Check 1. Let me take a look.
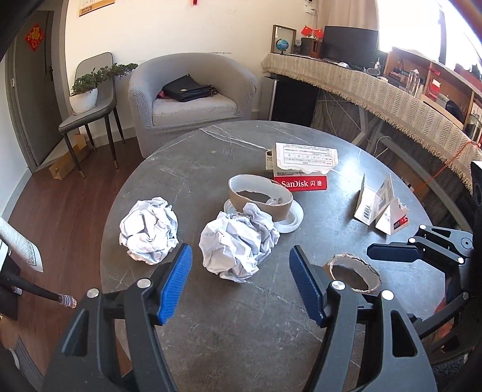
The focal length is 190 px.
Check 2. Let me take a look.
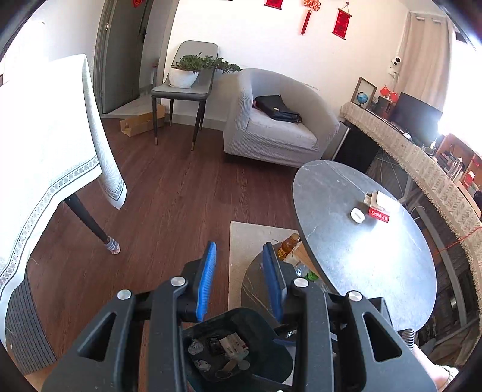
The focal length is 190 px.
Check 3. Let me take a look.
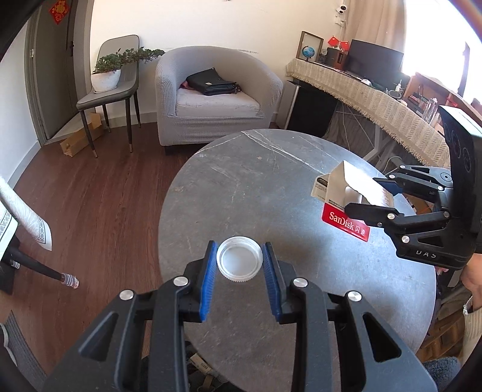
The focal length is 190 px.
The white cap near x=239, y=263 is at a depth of 11.7 centimetres.
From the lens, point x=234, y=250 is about 12.1 centimetres away.
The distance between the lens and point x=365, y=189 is 13.2 centimetres.
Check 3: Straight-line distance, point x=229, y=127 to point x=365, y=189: 97.5 centimetres.
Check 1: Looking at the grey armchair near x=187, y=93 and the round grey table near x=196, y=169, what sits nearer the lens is the round grey table.
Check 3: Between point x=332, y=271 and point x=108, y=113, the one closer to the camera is point x=332, y=271.
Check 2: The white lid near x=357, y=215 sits 30.8 centimetres from the camera.
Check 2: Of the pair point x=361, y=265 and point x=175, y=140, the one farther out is point x=175, y=140.
